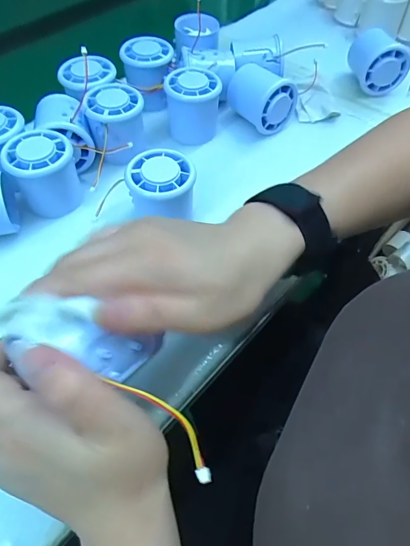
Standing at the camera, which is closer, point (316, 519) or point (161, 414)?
point (316, 519)

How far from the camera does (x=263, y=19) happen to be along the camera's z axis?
590 millimetres

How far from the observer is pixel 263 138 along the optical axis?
421mm

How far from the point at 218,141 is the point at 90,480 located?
0.348 m

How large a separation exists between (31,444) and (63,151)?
0.799 feet

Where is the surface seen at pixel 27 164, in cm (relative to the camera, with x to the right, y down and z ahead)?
(-14.3, -8.8, 31.1)

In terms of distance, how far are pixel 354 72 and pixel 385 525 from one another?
19.80 inches

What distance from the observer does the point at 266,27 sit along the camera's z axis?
60.5 centimetres

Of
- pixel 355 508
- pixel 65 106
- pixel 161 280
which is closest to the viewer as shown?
pixel 355 508

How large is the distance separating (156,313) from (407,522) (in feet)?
0.378

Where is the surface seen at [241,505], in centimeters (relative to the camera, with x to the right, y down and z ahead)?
(3.0, 19.5, 32.4)

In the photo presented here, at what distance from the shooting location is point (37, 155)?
314mm

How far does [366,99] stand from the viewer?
463 mm

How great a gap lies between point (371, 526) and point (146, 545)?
9.2 centimetres

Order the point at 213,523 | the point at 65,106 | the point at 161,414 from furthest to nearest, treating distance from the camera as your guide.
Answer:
the point at 65,106 > the point at 213,523 > the point at 161,414

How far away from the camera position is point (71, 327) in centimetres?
16.2

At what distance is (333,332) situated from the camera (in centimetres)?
20.6

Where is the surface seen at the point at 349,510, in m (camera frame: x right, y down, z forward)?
(0.052, 0.086, 0.139)

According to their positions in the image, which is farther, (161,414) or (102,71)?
(102,71)

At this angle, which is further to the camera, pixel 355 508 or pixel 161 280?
pixel 161 280

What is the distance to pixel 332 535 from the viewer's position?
13.8 centimetres

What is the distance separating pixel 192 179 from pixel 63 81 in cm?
18.5

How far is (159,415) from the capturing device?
25.7cm
